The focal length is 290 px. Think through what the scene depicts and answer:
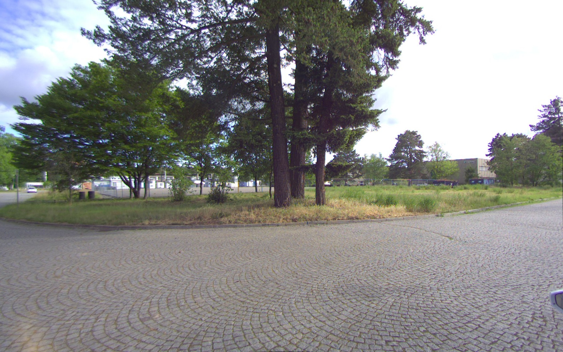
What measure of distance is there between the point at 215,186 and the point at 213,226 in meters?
8.39

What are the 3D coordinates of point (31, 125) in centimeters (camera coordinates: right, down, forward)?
(-1840, -369, 2110)

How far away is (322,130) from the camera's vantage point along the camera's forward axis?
13.6 m

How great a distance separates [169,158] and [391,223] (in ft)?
74.2

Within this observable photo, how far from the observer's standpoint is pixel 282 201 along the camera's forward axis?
12956mm

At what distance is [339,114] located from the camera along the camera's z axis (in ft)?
41.0

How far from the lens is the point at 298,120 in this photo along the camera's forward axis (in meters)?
16.3

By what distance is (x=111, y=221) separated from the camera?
11272 mm

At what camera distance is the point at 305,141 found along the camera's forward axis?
1217 cm

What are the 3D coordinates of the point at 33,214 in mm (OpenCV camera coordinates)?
(-11401, 1584, 13174)

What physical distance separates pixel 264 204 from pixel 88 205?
9.94 metres

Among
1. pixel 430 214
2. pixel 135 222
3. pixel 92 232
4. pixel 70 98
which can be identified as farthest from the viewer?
pixel 70 98

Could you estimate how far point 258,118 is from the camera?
17.2 m

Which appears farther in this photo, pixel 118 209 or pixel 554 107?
pixel 554 107

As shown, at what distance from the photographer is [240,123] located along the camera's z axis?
1638 centimetres

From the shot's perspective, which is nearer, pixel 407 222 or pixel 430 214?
pixel 407 222

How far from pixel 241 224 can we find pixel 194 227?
1780mm

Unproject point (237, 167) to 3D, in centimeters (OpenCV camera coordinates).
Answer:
(-530, -122, 3343)

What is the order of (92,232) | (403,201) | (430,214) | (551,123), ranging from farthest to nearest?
(551,123)
(403,201)
(430,214)
(92,232)

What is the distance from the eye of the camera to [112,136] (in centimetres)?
2612

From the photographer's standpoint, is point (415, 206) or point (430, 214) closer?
point (430, 214)

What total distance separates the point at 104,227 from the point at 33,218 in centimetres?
461

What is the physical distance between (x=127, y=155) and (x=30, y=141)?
7.05 metres
